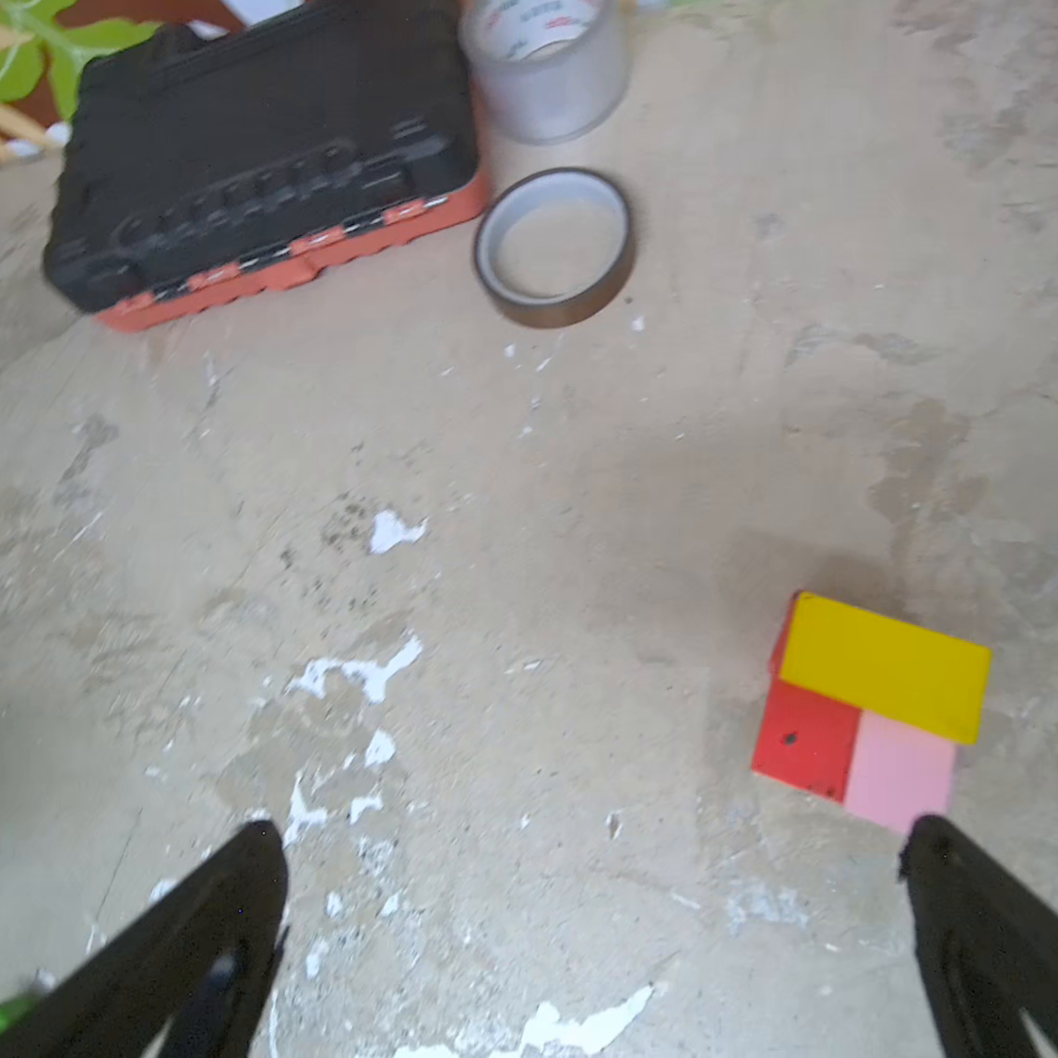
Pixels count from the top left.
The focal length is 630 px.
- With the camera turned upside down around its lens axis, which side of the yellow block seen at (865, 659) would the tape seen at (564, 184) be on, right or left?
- Right.
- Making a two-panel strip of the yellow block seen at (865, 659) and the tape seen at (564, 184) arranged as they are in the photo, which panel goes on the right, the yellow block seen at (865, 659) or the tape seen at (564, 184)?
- The yellow block.
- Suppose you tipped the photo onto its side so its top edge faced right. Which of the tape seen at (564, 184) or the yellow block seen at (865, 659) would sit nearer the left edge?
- The yellow block.
